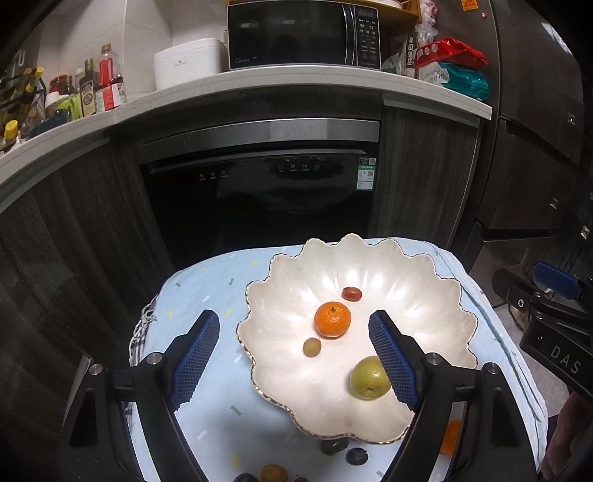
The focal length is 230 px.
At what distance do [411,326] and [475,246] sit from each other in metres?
0.490

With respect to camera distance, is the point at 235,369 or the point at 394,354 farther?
the point at 235,369

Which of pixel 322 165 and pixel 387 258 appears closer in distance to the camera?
pixel 387 258

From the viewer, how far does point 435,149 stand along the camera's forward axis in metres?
0.452

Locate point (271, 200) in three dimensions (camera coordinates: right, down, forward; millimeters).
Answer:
(-54, -127, 537)

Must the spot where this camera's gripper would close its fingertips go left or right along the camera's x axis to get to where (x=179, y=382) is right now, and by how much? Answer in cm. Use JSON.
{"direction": "left", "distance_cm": 4.0}

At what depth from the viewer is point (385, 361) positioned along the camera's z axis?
8.7 cm

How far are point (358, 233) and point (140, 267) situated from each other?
0.614 metres

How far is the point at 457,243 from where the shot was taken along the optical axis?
61.9cm

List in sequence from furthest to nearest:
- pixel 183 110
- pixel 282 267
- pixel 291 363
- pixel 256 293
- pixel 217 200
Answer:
pixel 217 200, pixel 183 110, pixel 282 267, pixel 256 293, pixel 291 363

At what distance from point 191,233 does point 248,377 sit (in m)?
0.460

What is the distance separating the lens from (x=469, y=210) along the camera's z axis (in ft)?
1.781

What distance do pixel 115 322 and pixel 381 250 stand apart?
0.573 meters

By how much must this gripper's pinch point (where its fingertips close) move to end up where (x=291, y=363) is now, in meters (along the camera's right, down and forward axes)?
(-0.003, 0.095, 0.114)

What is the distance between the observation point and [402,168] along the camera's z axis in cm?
49.1

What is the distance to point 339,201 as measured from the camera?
21.51 inches

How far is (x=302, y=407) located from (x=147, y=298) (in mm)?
555

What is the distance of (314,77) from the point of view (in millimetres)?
335

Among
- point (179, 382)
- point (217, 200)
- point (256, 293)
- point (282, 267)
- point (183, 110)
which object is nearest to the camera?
point (179, 382)

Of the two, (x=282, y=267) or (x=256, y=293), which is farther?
(x=282, y=267)

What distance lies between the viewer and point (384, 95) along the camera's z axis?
0.379 meters

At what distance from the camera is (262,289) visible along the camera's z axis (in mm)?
279

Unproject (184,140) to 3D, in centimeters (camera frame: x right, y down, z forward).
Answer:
(-24.5, -25.2, 42.3)

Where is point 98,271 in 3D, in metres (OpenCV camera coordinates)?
(-0.418, 0.041, 0.351)

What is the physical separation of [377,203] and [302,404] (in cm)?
50.3

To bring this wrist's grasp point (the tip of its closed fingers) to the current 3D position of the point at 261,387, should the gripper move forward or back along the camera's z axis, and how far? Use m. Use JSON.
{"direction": "forward", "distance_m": 0.041}

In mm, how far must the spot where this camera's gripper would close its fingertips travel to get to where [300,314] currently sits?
178
